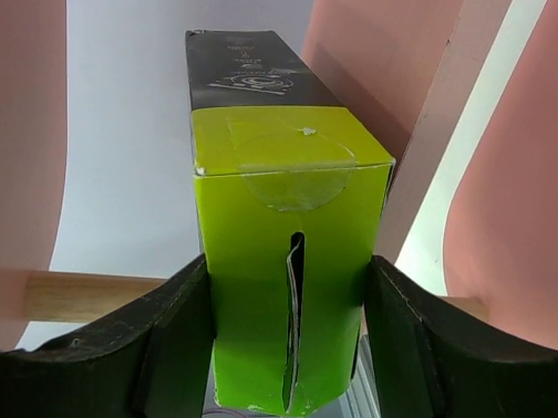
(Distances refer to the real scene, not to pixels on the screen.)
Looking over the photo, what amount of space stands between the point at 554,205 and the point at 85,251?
48.4cm

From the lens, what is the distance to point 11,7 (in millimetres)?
191

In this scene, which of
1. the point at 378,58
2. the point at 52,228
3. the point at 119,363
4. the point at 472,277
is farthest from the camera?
the point at 472,277

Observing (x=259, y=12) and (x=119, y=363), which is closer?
(x=119, y=363)

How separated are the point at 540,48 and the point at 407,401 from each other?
1.036 feet

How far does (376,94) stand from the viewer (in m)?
0.172

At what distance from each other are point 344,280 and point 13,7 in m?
0.188

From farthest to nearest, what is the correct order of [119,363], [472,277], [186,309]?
[472,277]
[186,309]
[119,363]

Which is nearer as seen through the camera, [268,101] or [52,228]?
[268,101]

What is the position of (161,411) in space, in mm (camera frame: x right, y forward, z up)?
(-21, 79, -36)

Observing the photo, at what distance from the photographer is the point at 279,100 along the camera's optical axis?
0.145 meters

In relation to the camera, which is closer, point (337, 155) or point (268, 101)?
point (337, 155)

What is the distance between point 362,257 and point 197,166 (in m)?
0.053

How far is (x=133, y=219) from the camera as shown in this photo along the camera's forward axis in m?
0.511

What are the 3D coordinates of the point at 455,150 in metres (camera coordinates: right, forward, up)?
(0.179, 0.434, 0.059)

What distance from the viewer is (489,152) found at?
1.129ft

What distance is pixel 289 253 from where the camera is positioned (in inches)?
4.73

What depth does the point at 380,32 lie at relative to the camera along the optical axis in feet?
0.581

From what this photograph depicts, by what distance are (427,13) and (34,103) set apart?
0.205 m

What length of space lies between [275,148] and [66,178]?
0.420 metres

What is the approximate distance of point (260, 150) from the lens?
4.46 inches

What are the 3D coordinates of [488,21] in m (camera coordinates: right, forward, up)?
(0.063, 0.127, 0.057)

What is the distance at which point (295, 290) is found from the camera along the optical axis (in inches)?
4.98
